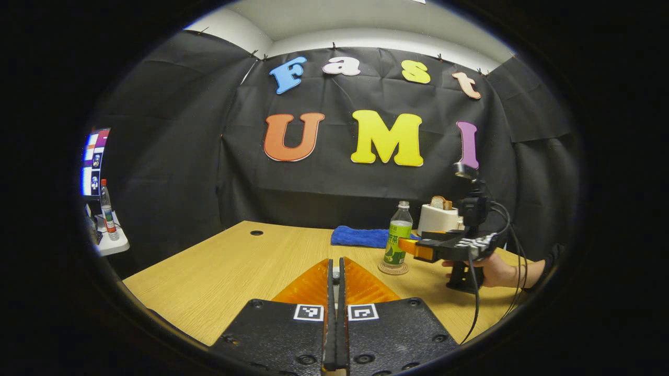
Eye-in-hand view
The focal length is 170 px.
Prompt: I'd like the distance from the camera to the point at (x=250, y=82).
[a] 0.234 m
[b] 0.506 m
[c] 0.344 m
[d] 0.744 m
Response: d

Prompt: I'd like the distance from the camera to the point at (x=194, y=218).
[a] 0.591 m
[b] 0.128 m
[c] 0.059 m
[d] 0.275 m
Response: a

Prompt: I'd like the distance from the camera to the point at (x=248, y=279).
[a] 0.285 m
[b] 0.504 m
Response: a

Prompt: I'd like the distance from the camera to the point at (x=344, y=300).
[a] 0.042 m
[b] 0.080 m
Response: b

Prompt: I'd like the distance from the camera to the point at (x=329, y=108).
[a] 0.738 m
[b] 0.264 m
[c] 0.441 m
Response: a

Prompt: I'd like the distance from the camera to the point at (x=414, y=219).
[a] 0.690 m
[b] 1.257 m
Response: a

